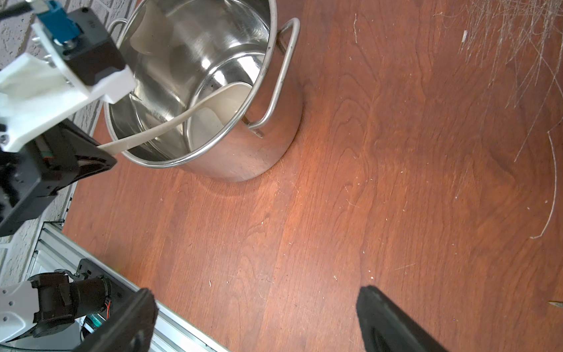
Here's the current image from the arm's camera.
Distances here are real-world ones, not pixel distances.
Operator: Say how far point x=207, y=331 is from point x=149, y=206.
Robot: 9.9 in
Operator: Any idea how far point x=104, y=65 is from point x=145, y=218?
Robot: 14.8 in
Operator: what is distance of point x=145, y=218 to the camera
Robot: 17.4 in
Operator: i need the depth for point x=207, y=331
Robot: 14.2 in
